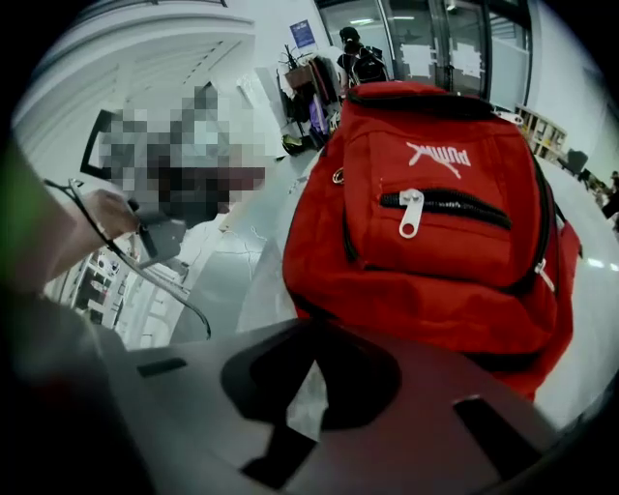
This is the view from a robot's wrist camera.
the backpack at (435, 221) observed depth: 0.091 m
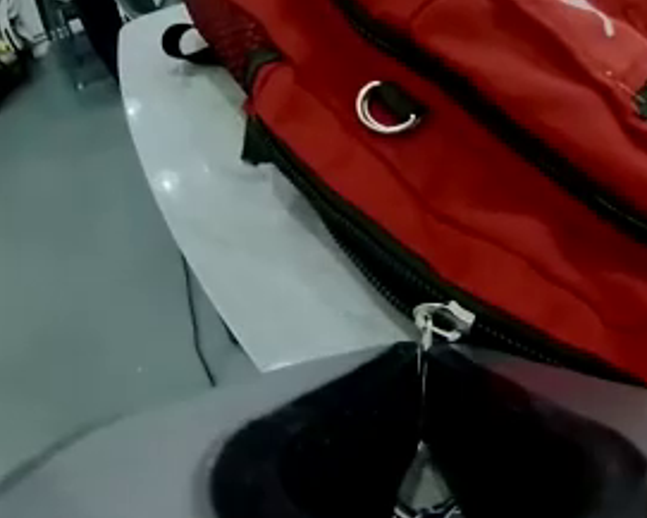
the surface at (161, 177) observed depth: 0.179 m
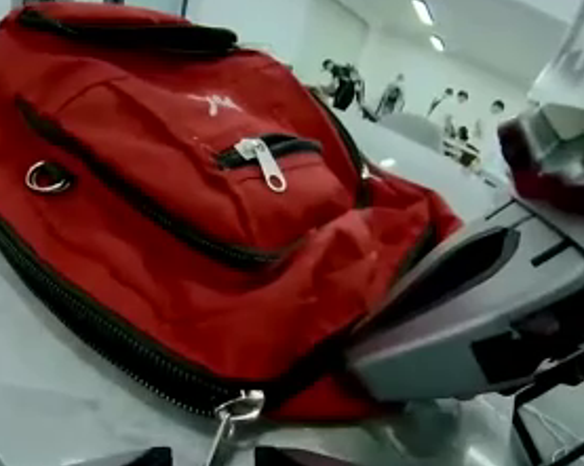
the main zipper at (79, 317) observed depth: 0.112 m
